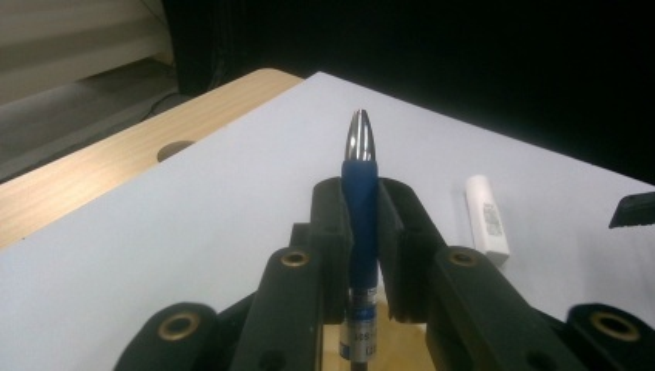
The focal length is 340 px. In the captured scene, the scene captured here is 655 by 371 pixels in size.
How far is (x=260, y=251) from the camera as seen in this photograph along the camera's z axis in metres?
0.253

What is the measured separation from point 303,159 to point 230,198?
0.285ft

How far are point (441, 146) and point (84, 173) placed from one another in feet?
1.239

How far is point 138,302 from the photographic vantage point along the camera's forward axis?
213mm

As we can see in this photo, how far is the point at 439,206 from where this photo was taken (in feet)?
1.026

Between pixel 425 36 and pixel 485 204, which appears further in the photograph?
pixel 425 36

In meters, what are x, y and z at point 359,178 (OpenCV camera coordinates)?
(0.008, -0.002, 0.090)

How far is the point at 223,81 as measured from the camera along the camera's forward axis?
1.399 meters

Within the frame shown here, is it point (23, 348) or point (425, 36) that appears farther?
point (425, 36)

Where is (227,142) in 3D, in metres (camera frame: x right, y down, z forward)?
(-0.105, -0.045, 0.351)

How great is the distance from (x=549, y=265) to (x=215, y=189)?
290 mm

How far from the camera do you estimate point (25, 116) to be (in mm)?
1452

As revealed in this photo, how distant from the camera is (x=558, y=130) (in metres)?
0.611

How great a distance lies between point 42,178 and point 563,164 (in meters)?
0.551

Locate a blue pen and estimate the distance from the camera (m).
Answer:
(359, 192), 0.090 m

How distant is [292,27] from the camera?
0.933 m

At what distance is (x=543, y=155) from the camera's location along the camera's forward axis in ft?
1.312

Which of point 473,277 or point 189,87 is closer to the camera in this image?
point 473,277
